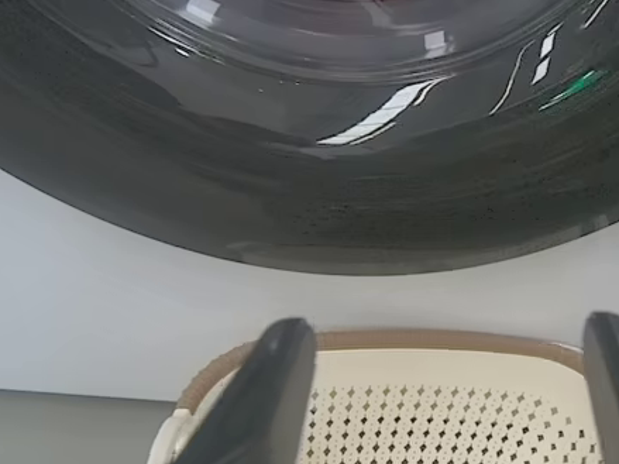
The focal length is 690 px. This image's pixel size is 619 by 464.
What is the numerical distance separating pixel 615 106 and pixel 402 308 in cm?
21.2

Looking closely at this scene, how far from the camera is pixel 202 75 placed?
1.108 feet

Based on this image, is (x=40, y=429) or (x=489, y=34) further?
(x=40, y=429)

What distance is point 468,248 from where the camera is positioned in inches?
13.78

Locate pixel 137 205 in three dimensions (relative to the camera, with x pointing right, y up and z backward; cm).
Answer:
(-8.3, 1.3, -36.3)

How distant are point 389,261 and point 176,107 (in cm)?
13.1

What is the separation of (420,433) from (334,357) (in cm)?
10.3

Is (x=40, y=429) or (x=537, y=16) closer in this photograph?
(x=537, y=16)

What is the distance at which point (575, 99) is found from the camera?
0.30 meters

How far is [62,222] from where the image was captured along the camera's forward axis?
43.3 centimetres

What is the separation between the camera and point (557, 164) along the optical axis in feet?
1.03

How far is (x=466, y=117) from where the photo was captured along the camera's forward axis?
0.32m

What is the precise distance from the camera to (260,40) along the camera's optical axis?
0.35 metres

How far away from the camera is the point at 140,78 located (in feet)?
1.09

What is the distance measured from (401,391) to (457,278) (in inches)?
4.03

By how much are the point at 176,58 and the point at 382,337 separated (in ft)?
0.75

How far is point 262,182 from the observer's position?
0.35 m

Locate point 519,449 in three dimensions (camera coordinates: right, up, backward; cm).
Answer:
(15.9, -16.7, -50.6)

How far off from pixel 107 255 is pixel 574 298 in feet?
0.98

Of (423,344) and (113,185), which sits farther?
(423,344)

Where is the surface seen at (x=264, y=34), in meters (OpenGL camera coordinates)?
(-0.022, 0.099, -0.355)
